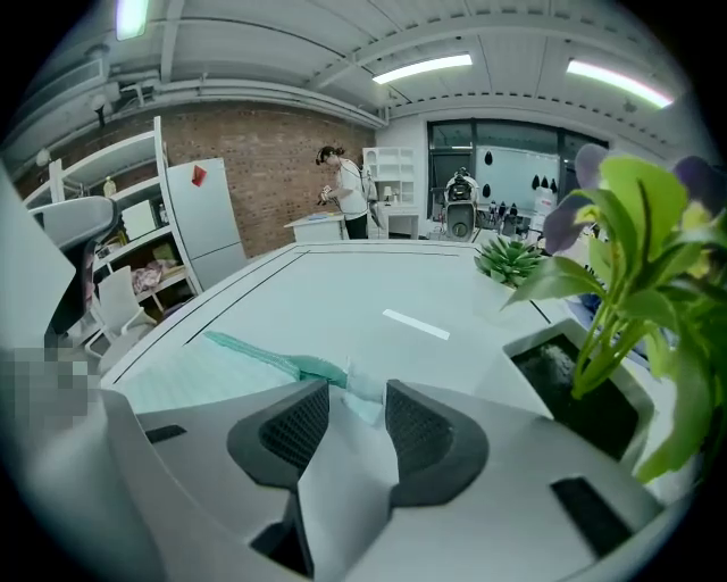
Measure how far point column 256, row 209 and point column 494, row 164 are from each other. Report lengths in centimeters. Number only. 409
Measure how far point column 287, row 223 and point column 261, row 171 are from each other. Report lengths in centimeters. Number only. 83
Measure how far point column 350, row 144 and point column 361, row 186 are from each other. Report lengths in centimeters. Number only. 188
Which one's nearer, point column 261, row 171 or point column 494, row 164? point column 261, row 171
At what distance from the camera does point column 256, row 209 appear, in centimeters? Number only. 194
Find the distance between point column 350, row 144 and the camera. Report lengths in centimeters. Number only. 260
Which is at a greater distance from the camera, point column 287, row 223 or point column 422, row 198? point column 422, row 198
